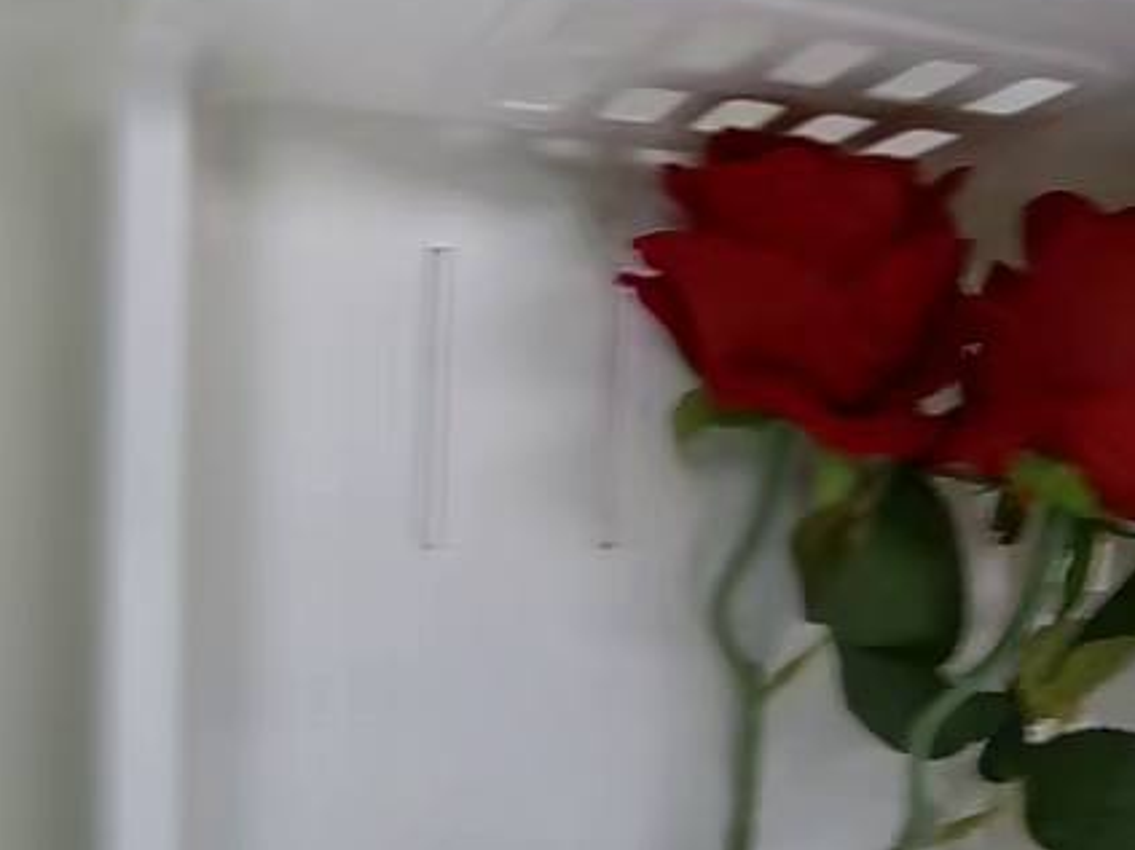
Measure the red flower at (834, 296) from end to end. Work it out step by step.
Real span ≈ 7.9 cm
Edge pixels: (639, 240), (959, 332)
Apparent span = sqrt((959 - 639)^2 + (332 - 240)^2) = 333 px
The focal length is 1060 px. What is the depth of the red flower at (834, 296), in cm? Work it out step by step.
Depth = focal length * real span / apparent span = 1060 * 7.9 / 333 = 25.1 cm
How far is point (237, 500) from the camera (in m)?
0.26
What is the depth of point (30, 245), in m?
0.24
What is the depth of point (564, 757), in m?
0.28
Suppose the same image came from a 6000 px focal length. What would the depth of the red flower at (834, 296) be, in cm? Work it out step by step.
Depth = focal length * real span / apparent span = 6000 * 7.9 / 333 = 142.3 cm
